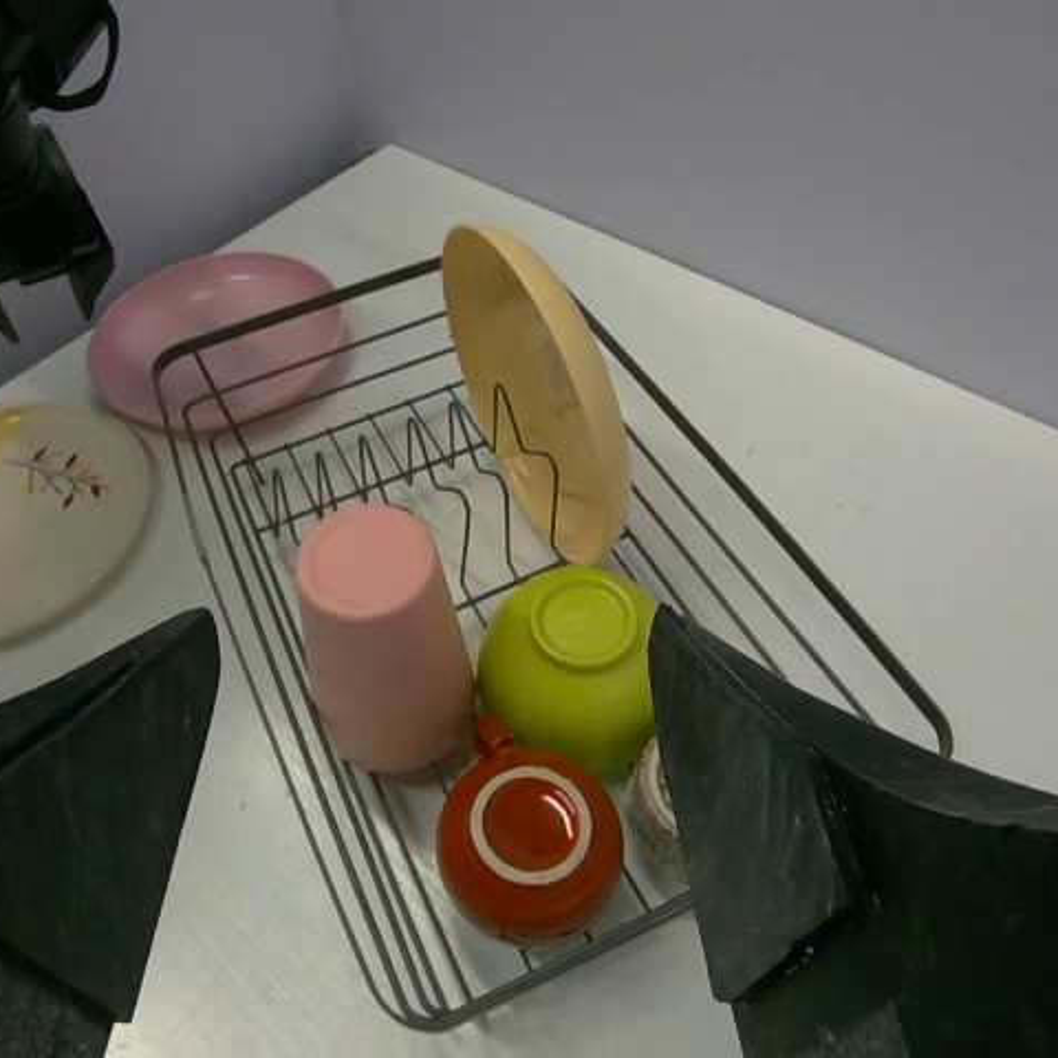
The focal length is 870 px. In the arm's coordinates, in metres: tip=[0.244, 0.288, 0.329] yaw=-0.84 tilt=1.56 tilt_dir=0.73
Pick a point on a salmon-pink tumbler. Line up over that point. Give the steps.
Salmon-pink tumbler: pixel (386, 651)
Spot straight below the gripper: (508, 988)
Error right in the image ≈ -0.044 m
Error up in the image ≈ 0.110 m
Image right, in the arm's axes = (cos(yaw), sin(yaw)) = (cos(-0.84), sin(-0.84)) = (0.667, -0.745)
Image up, in the arm's axes = (-sin(yaw), cos(yaw)) = (0.745, 0.667)
Move = error right × image right + error up × image up = -0.044 × (0.667, -0.745) + 0.110 × (0.745, 0.667) = (0.053, 0.106) m
New position = tip + move = (0.244, 0.288) + (0.053, 0.106) = (0.297, 0.394) m
Distance to move = √(0.053² + 0.106²) = 0.119 m
Lined up before moving (within 0.02 m)? 0.119 ≥ 0.02, so no
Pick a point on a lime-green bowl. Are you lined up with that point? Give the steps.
Lime-green bowl: pixel (563, 666)
Spot straight below the gripper: (508, 988)
Error right in the image ≈ 0.033 m
Error up in the image ≈ 0.131 m
Image right, in the arm's axes = (cos(yaw), sin(yaw)) = (cos(-0.84), sin(-0.84)) = (0.667, -0.745)
Image up, in the arm's axes = (-sin(yaw), cos(yaw)) = (0.745, 0.667)
Move = error right × image right + error up × image up = 0.033 × (0.667, -0.745) + 0.131 × (0.745, 0.667) = (0.120, 0.063) m
New position = tip + move = (0.244, 0.288) + (0.120, 0.063) = (0.364, 0.351) m
Distance to move = √(0.120² + 0.063²) = 0.136 m
Lined up (within 0.02 m)? 0.136 ≥ 0.02, so no
